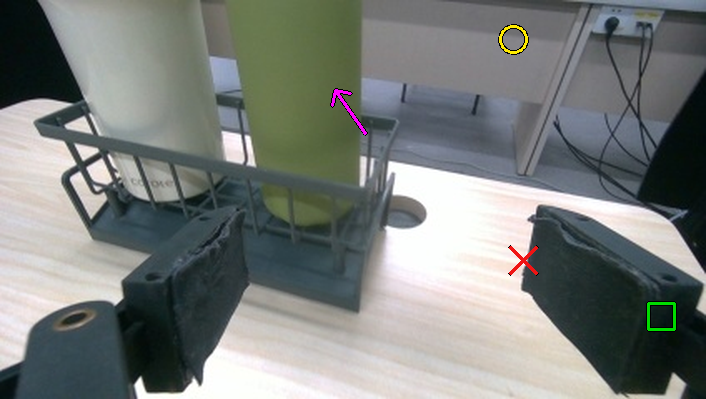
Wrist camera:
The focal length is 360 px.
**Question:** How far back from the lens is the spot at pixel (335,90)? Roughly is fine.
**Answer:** About 0.19 m.

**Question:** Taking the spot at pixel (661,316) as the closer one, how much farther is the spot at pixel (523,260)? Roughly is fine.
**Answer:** About 0.23 m.

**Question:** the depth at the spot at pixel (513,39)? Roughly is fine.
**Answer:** About 1.27 m.

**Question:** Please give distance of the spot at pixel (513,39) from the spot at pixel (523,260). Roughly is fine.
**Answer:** About 1.23 m.

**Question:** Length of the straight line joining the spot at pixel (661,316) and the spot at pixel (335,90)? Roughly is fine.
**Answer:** About 0.16 m.

